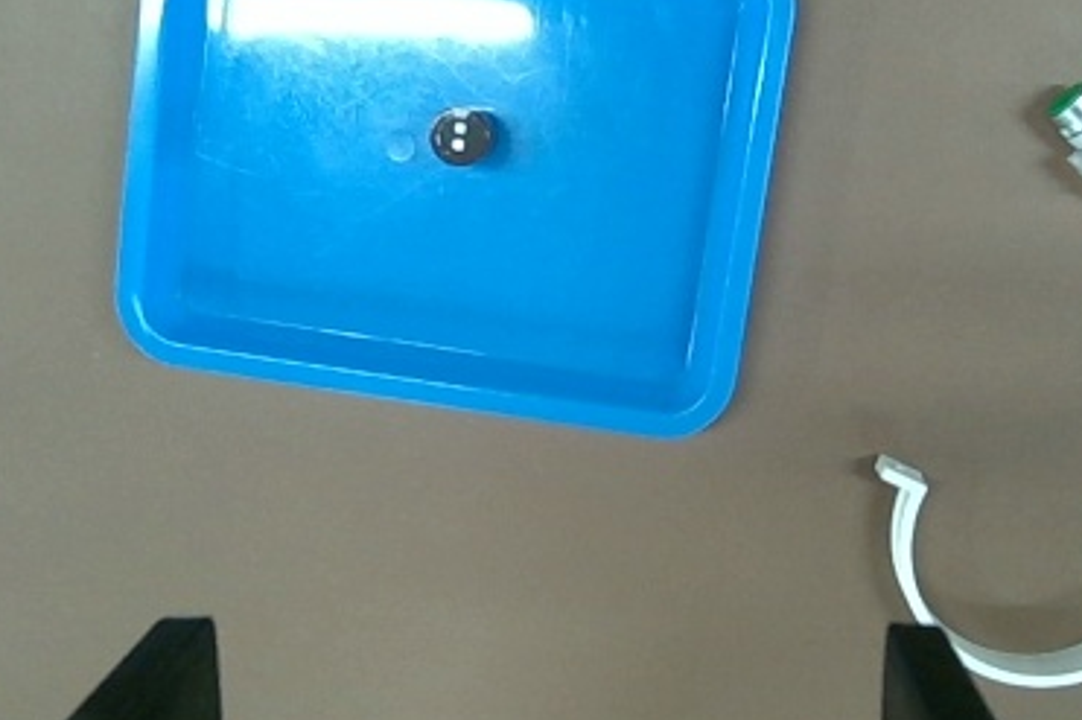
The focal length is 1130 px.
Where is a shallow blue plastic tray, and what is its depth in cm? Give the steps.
Position in the image: (176, 249)
Edges: (134, 106), (769, 195)
Apparent size = sqrt((769 - 134)^2 + (195 - 106)^2) = 641 px
Actual size ≈ 33.4 cm
Depth = focal length * actual size / apparent size = 1130 * 33.4 / 641 = 58.9 cm
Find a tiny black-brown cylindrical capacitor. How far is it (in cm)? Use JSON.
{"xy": [465, 135], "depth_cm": 56.6}
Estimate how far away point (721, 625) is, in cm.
64.5
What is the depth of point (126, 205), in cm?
59.5
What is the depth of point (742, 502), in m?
0.64
